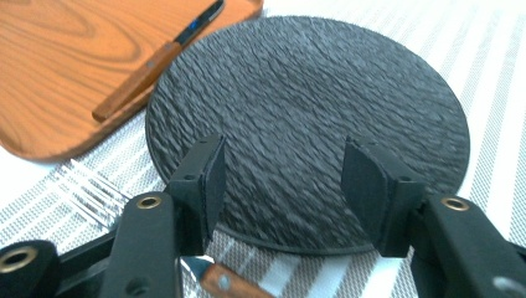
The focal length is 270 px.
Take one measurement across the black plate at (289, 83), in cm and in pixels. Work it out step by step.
Physical size: about 20.0 cm
Edges: (147, 135), (468, 135)
Apparent size = 468 - 147 = 321 px
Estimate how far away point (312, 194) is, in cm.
15.4
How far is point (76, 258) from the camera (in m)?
0.062
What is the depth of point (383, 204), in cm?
7.5
